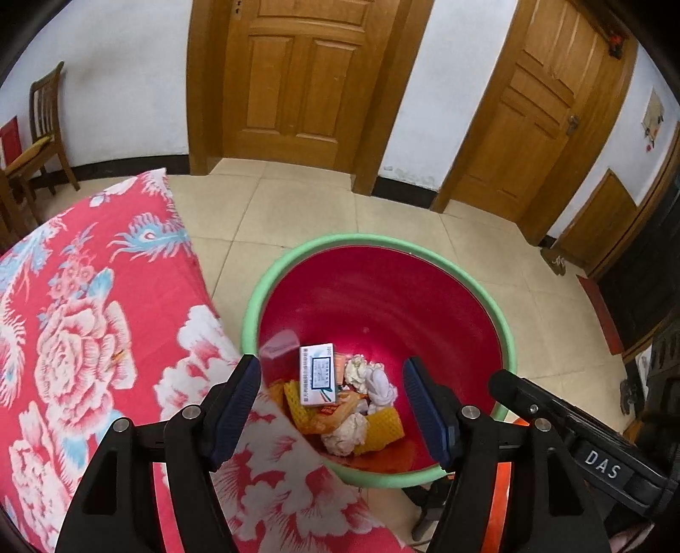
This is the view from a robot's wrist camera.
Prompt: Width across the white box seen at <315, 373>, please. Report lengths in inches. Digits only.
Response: 2.0

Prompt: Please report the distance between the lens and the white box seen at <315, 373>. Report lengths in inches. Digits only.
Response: 14.1

